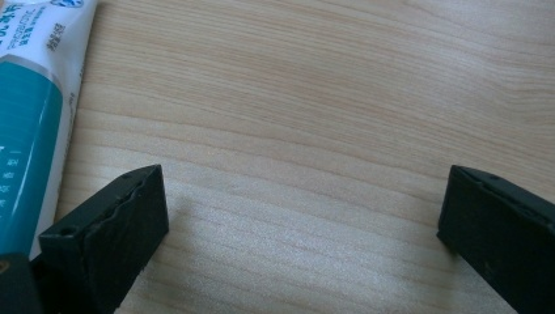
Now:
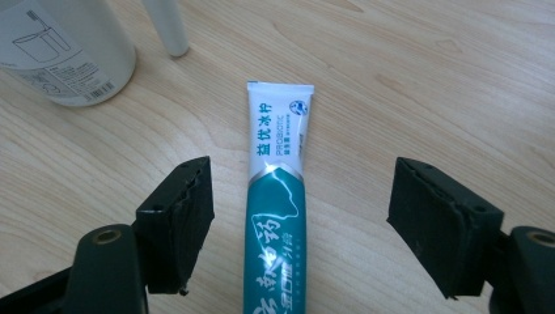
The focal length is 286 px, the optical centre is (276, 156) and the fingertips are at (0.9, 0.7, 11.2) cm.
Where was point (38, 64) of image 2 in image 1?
out of view
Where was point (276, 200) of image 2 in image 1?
out of view
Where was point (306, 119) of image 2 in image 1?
[80, 13]
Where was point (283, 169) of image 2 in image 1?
[11, 63]
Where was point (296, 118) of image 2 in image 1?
[55, 9]
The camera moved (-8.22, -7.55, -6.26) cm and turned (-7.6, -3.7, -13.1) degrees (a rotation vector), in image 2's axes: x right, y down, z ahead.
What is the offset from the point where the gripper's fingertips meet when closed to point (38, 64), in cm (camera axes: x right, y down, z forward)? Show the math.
Same point in image 1: out of view, so can't triangulate
Depth ≈ 14.8 cm
Right of the camera ≈ -12.5 cm
Down from the camera ≈ -4.8 cm
From the fingertips = (right, down, depth) - fingertips = (-12.5, -4.8, 14.8) - (0.9, 0.7, 11.2) = (-13.4, -5.5, 3.6) cm
Would the fingertips close on that exact spot? no
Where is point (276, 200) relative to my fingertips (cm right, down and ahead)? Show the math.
Same point in image 1: out of view, so can't triangulate
Depth ≈ 15.8 cm
Right of the camera = (x - centre x) * depth / focal length = (276 - 276) * 15.8 / 286 = 0.0 cm
Down from the camera = (y - centre y) * depth / focal length = (200 - 156) * 15.8 / 286 = 2.4 cm
From the fingertips = (right, down, depth) - fingertips = (0.0, 2.4, 15.8) - (0.9, 0.7, 11.2) = (-0.9, 1.7, 4.6) cm
Would the fingertips close on that exact spot? no
